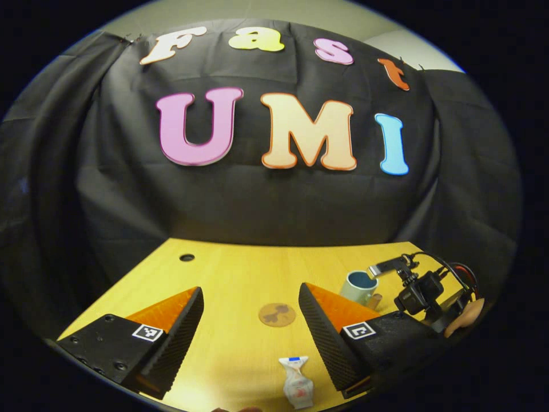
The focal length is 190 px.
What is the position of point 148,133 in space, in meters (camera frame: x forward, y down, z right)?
(0.487, -0.299, -0.432)

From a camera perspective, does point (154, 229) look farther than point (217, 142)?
Yes

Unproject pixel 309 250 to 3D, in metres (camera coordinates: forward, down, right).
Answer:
(0.681, 0.195, 0.137)

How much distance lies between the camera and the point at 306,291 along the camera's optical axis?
0.127 meters

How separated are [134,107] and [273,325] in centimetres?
88.8

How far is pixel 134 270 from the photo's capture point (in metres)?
0.395

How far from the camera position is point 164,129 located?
49.6 cm

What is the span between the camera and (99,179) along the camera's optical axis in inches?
18.20

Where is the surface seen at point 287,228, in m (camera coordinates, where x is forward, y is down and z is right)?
(0.677, 0.095, 0.049)

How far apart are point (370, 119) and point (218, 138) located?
1.886 feet

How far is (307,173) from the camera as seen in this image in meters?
0.615

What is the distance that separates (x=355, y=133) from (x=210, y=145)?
52.0 centimetres

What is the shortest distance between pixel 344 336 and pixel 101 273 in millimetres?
986

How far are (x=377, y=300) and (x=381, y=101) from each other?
777 mm

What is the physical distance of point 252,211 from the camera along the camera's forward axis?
2.108 feet

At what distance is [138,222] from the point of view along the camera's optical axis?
1.850 ft

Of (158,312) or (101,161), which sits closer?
(158,312)

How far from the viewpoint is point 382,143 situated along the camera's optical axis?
1.949 ft

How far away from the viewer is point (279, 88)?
506mm

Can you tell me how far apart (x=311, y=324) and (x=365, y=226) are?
0.701 metres
